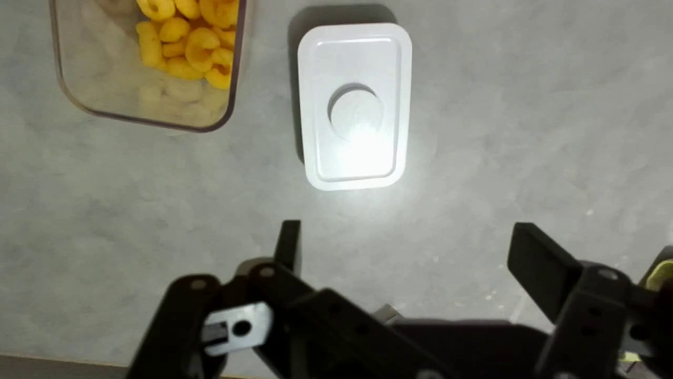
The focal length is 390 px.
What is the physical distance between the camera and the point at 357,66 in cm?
38.4

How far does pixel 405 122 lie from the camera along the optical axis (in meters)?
0.415

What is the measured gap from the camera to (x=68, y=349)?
1.645 feet

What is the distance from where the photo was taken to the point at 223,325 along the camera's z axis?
0.110 metres

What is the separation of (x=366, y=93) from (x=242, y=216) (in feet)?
0.644

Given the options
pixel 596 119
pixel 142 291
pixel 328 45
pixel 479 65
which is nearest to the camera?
pixel 328 45

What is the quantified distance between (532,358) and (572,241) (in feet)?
1.657

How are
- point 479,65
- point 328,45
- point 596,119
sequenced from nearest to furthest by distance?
point 328,45
point 479,65
point 596,119

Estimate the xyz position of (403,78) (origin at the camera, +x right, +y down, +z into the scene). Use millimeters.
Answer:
(66, -116, 393)

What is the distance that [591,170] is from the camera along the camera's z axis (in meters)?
0.467

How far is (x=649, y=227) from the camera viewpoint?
517mm

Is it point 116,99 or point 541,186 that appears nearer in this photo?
point 116,99

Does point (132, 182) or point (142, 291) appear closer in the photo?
point (132, 182)

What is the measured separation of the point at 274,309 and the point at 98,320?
0.496 metres

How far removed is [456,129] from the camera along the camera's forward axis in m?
0.424

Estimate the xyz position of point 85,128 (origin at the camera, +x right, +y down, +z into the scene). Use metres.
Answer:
(-0.253, -0.063, 0.386)

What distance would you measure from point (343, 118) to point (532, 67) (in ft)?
0.672

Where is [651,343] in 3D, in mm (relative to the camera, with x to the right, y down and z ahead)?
(92, 45, 114)

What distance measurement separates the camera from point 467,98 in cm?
41.0

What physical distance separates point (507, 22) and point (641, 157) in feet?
0.824

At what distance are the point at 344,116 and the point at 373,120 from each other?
0.031 m

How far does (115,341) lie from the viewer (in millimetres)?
504

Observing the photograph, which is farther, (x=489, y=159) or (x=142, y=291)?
(x=142, y=291)
